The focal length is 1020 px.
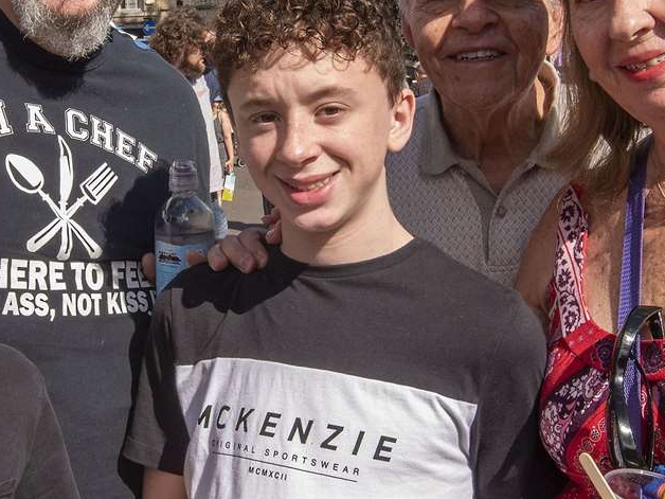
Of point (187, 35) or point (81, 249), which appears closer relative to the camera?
point (81, 249)

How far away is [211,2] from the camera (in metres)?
41.2

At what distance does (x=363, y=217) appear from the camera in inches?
85.2

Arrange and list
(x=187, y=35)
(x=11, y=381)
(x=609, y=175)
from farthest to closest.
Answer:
(x=187, y=35)
(x=609, y=175)
(x=11, y=381)

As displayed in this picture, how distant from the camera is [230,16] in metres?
2.17

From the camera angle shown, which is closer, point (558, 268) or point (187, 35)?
point (558, 268)

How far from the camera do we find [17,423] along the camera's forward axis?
6.15 feet

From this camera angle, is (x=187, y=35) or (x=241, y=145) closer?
(x=241, y=145)

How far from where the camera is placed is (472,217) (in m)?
2.71

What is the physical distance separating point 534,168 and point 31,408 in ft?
4.62

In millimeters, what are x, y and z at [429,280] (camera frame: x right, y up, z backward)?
(196, -61, -2116)

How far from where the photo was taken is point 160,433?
7.26 feet

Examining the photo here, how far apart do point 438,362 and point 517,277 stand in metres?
0.54

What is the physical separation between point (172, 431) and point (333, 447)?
405 mm

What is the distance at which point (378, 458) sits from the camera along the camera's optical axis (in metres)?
2.01

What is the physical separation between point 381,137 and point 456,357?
1.62ft

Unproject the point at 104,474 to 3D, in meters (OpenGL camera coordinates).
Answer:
(-0.52, -0.51, -2.32)

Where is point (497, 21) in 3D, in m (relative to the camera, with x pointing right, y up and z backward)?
(0.43, 0.60, -2.69)

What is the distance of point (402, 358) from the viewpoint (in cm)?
204

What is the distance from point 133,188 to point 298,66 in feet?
2.02

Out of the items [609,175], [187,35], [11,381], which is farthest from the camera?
[187,35]

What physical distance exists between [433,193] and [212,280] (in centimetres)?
77

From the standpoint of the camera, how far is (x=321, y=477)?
2.01 metres
